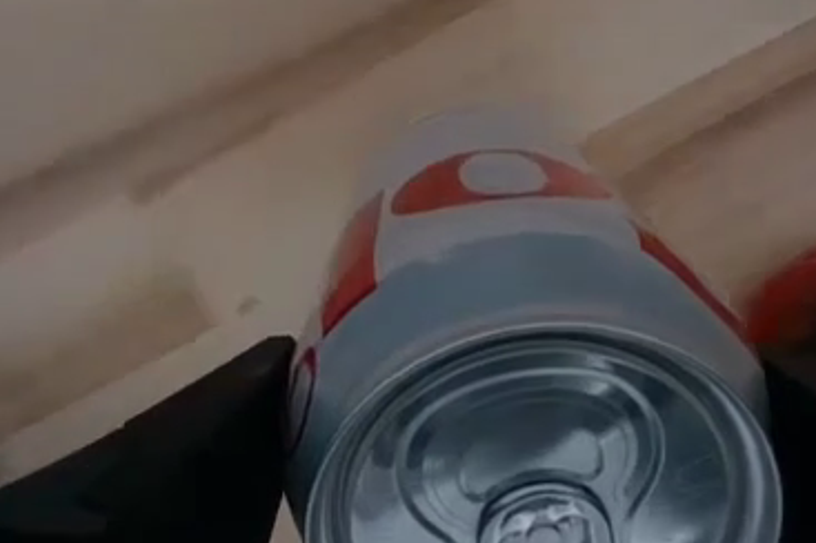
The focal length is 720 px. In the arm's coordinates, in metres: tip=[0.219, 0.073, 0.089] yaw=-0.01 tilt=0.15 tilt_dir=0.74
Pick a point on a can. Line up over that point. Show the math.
Can: pixel (539, 446)
Spot straight below the gripper: (515, 377)
Offset right in the picture: about -0.002 m
Offset up in the picture: about 0.002 m
Picture right, in the arm's axes = (cos(yaw), sin(yaw)) = (cos(-0.01), sin(-0.01)) = (1.000, -0.010)
Picture up, in the arm's axes = (-sin(yaw), cos(yaw)) = (0.010, 1.000)
Move = offset right * picture right + offset up * picture up = -0.002 * (1.000, -0.010) + 0.002 * (0.010, 1.000) = (-0.002, 0.002) m
New position = tip + move = (0.219, 0.073) + (-0.002, 0.002) = (0.217, 0.075) m
Distance to move = sqrt((-0.002)^2 + 0.002^2) = 0.003 m
Lined up to begin with (within 0.02 m)? 0.003 < 0.02, so yes
